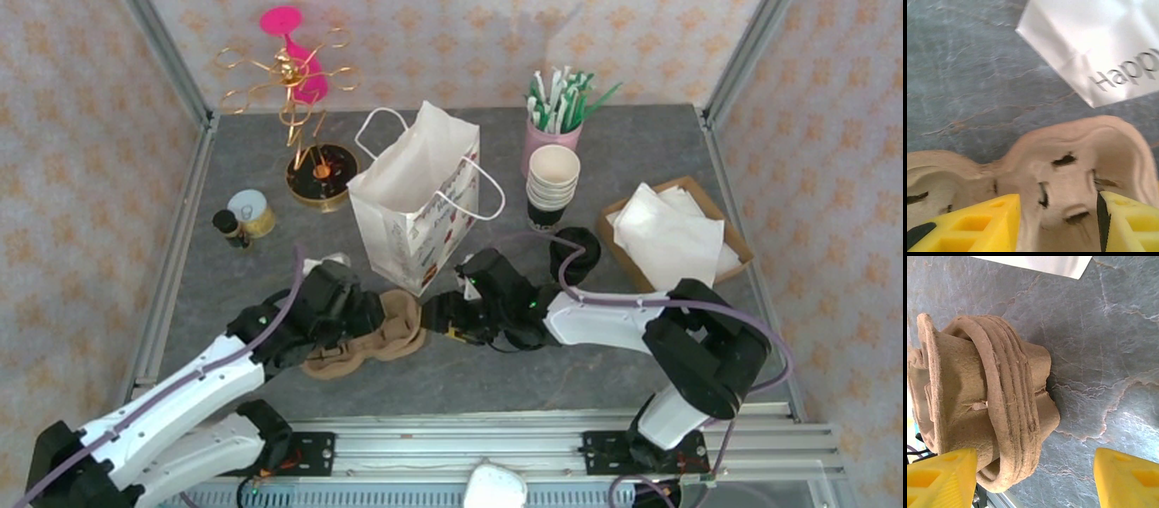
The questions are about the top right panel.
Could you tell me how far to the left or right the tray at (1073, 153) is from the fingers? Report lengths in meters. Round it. right: 0.01 meters
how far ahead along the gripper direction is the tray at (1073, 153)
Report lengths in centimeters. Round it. 6 centimeters
